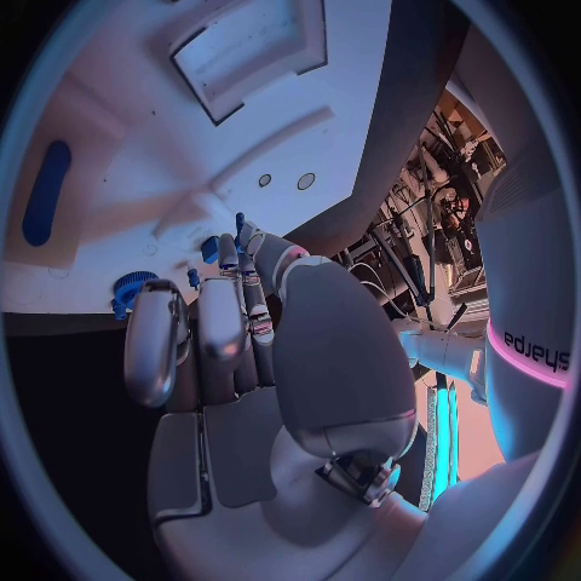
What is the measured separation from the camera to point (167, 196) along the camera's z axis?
10.1 centimetres

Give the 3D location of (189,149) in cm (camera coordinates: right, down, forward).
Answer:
(-6.4, -7.4, 8.2)

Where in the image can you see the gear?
(131, 289)

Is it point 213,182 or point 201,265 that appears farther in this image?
point 201,265

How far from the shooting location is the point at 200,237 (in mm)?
158

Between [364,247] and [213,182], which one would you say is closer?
[213,182]

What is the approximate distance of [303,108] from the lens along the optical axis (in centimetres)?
9.2

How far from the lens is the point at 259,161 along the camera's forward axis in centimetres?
11.5

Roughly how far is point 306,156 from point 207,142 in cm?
8.8

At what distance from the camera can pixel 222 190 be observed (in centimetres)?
12.3

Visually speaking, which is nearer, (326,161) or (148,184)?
(148,184)

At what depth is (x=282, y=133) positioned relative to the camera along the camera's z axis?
10.5 cm

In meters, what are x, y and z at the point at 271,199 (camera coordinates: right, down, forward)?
(-0.015, -0.078, 0.166)

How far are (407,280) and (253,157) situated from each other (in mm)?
684

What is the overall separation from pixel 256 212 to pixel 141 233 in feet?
0.39

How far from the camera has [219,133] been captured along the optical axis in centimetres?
8.5

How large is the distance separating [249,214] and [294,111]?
10.0 centimetres

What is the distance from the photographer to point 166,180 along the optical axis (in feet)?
0.29
